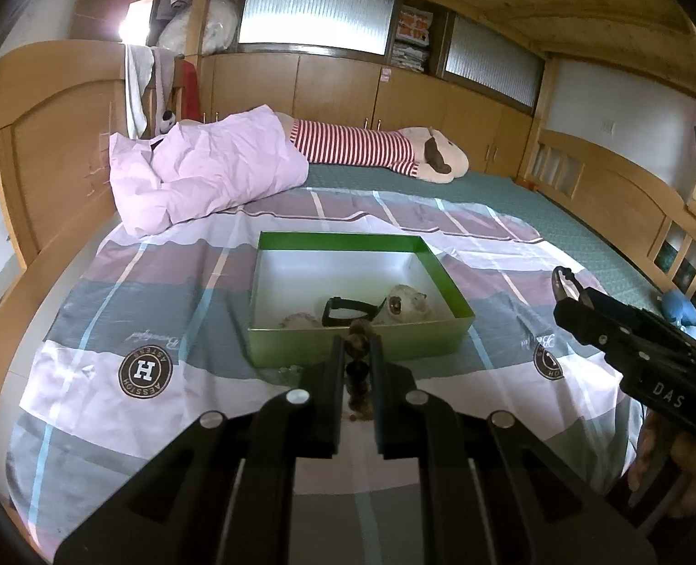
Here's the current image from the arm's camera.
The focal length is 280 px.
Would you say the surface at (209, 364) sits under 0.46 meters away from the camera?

yep

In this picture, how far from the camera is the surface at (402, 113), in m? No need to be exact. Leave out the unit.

1.17

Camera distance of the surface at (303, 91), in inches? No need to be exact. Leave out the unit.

40

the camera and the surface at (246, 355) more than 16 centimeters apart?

yep

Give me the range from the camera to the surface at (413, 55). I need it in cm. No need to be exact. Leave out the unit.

117

